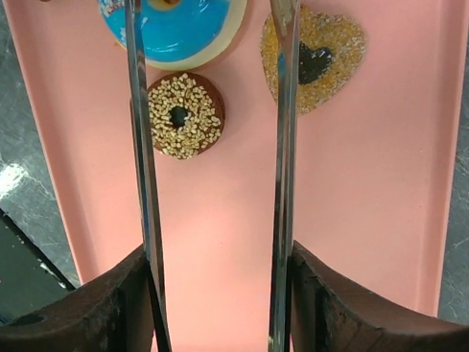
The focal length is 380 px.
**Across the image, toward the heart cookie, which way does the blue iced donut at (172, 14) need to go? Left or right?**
Right

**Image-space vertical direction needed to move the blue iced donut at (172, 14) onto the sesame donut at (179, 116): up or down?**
Down

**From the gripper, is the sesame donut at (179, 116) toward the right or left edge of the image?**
Left

